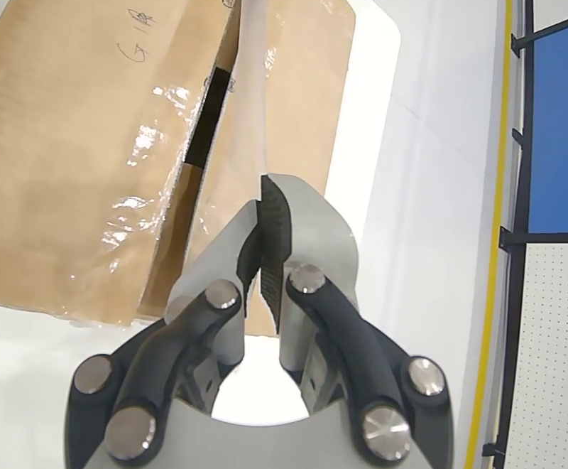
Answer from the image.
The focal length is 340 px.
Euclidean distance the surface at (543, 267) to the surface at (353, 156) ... 6.5ft
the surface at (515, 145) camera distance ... 7.3ft
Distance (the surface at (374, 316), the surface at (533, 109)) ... 6.0ft
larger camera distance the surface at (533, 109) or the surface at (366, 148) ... The surface at (533, 109)
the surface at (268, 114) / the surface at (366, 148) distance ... 1.1ft
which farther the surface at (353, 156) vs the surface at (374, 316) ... The surface at (374, 316)
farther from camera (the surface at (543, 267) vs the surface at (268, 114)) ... The surface at (543, 267)
